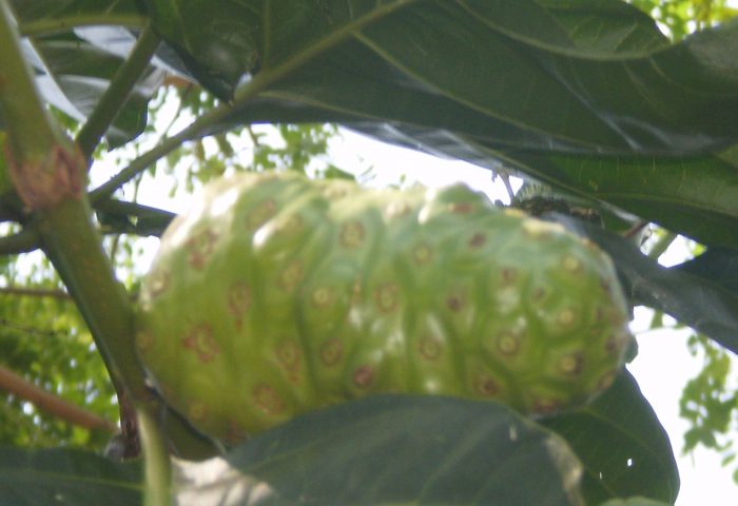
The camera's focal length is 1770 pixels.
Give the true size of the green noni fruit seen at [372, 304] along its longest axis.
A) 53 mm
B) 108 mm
B) 108 mm
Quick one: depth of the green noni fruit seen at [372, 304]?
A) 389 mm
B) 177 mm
A) 389 mm
